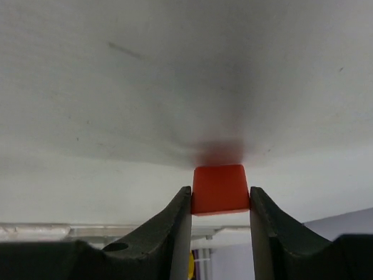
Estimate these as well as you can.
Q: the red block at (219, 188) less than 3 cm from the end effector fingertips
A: Yes
